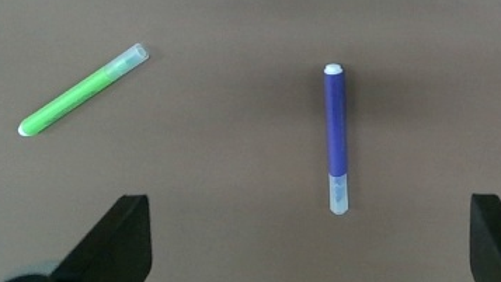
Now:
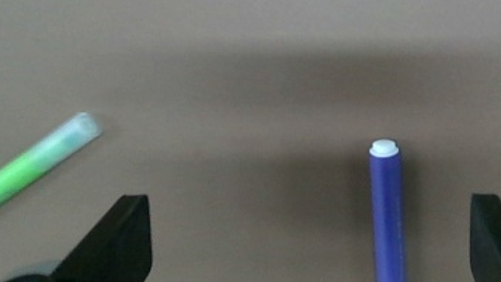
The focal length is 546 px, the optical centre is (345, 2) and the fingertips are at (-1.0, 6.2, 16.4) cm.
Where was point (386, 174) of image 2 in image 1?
[333, 86]
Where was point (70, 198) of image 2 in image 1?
[132, 98]
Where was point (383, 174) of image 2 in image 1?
[332, 86]
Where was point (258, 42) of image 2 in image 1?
out of view
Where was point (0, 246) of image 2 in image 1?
[87, 128]
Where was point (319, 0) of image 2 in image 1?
out of view
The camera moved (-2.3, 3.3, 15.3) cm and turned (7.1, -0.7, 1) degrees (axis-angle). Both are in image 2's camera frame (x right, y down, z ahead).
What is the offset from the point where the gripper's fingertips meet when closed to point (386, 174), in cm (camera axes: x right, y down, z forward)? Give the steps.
Match in image 1: (333, 86)
Lens distortion: small
With the camera's turn undone = (333, 86) rotated by (-7.1, 0.7, -1) degrees = (342, 157)
Parallax in x = 342 - 386 = -44 px
Pixels from centre = 342 - 345 = -3 px
Depth = (focal length * move right - pixels from centre * move ahead) / parallax = (546 * (-2.3) - (-3) * 15.3) / (-44) = (-1255.8 - (-45.9)) / (-44) = -1209.9 / (-44) = 27.5 cm
Right of the camera = (x - centre x) * depth / focal length = (386 - 345) * 27.5 / 546 = 2.1 cm
Down from the camera = (y - centre y) * depth / focal length = (174 - 2) * 27.5 / 546 = 8.7 cm
From the fingertips = (right, down, depth) - fingertips = (2.1, 8.7, 27.5) - (-1.0, 6.2, 16.4) = (3.1, 2.5, 11.1) cm
If I closed now, would that point be between the fingertips? no
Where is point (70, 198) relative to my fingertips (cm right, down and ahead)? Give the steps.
Match in image 1: (132, 98)
Lens distortion: small
With the camera's turn undone = (132, 98) rotated by (-7.1, 0.7, -1) degrees = (136, 173)
Parallax in x = 136 - 70 = 66 px
Pixels from centre = 136 - 345 = -209 px
Depth = (focal length * move right - pixels from centre * move ahead) / parallax = (546 * (-2.3) - (-209) * 15.3) / 66 = (-1255.8 - (-3197.7)) / 66 = 1941.9 / 66 = 29.4 cm
Right of the camera ~ -15.0 cm
Down from the camera ~ 10.7 cm
From the fingertips = (right, down, depth) - fingertips = (-15.0, 10.7, 29.4) - (-1.0, 6.2, 16.4) = (-14.0, 4.5, 13.0) cm
If I closed now, would that point be between the fingertips? no
